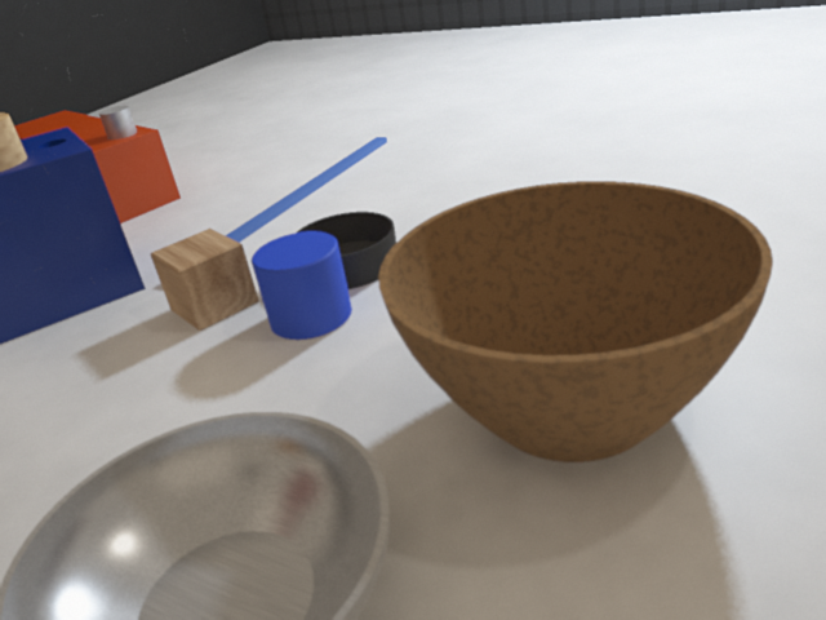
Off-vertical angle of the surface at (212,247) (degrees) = 89
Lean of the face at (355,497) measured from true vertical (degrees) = 41
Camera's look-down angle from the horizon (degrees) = 30
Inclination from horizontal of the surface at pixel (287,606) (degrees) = 0
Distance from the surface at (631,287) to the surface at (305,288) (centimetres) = 13.3
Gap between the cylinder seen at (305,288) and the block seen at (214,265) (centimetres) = 1.7
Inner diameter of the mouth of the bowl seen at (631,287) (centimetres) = 11.1
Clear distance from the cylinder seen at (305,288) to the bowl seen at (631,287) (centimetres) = 6.1
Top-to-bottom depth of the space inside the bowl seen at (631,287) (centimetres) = 5.8
